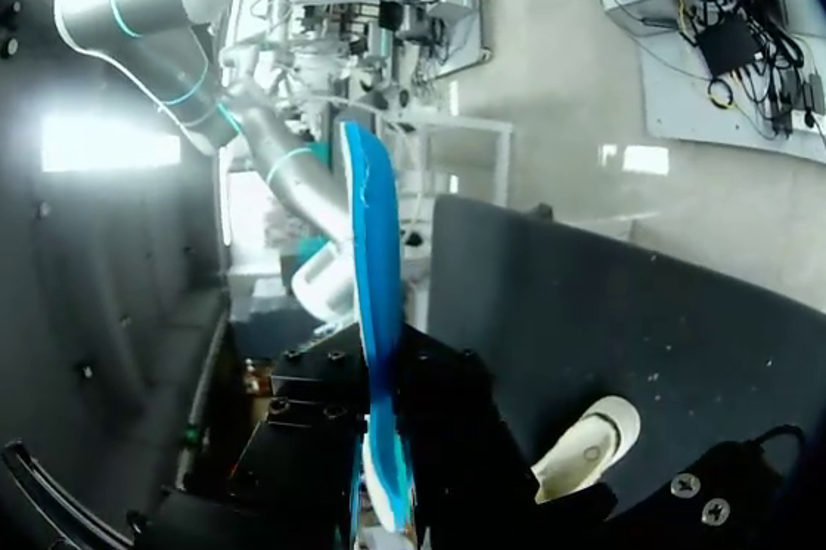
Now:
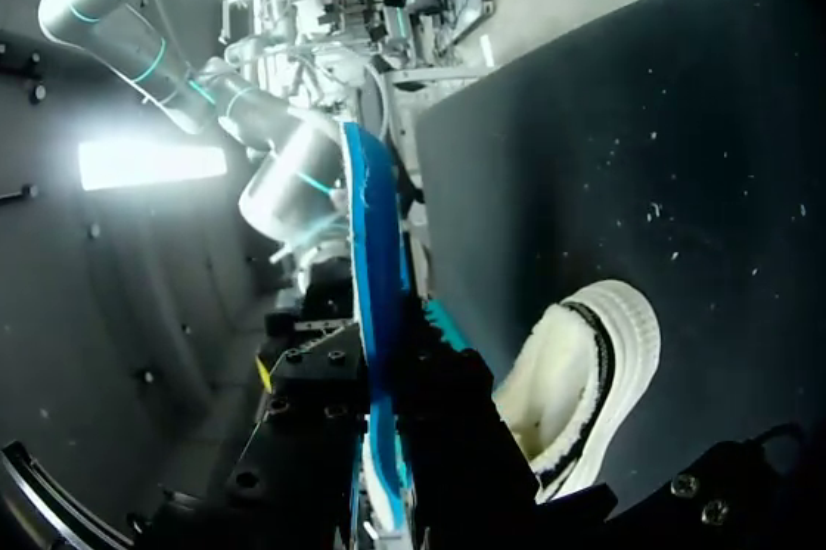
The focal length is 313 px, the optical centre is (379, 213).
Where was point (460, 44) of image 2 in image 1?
[443, 79]
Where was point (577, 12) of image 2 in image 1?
[577, 91]
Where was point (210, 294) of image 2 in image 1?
[148, 285]
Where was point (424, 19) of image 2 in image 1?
[408, 45]
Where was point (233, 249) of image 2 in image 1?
[174, 240]
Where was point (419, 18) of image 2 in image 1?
[404, 42]
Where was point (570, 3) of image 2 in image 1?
[572, 80]
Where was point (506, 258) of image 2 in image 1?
[532, 356]
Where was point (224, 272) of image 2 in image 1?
[164, 263]
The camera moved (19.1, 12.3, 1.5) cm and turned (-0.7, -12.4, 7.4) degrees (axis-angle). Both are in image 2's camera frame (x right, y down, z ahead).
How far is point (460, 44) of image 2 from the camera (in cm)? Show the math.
Match in image 1: (443, 79)
Lens distortion: too large to triangulate
Estimated depth ≈ 185.6 cm
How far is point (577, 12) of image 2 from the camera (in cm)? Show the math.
Match in image 1: (577, 91)
Lens distortion: too large to triangulate
Estimated depth ≈ 77.5 cm
